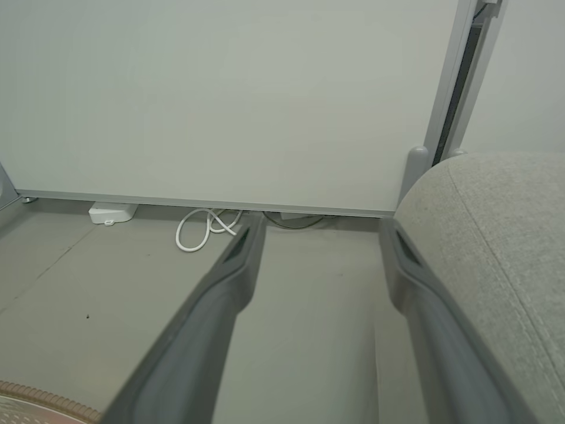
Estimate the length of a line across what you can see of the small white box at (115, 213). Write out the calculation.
Real size ≈ 10.0 cm
Edge pixels: (89, 212), (132, 215)
Apparent size = √((132 − 89)² + (215 − 212)²) = 43 px
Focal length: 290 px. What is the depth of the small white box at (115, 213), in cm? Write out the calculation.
Depth = focal length × real size ÷ apparent size = 290 × 10.0 ÷ 43 = 67.4 cm
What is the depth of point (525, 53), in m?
0.474
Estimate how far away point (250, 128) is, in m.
0.566
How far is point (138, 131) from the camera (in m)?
0.575
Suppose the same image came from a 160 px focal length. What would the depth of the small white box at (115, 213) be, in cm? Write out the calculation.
Depth = focal length × real size ÷ apparent size = 160 × 10.0 ÷ 43 = 37.2 cm
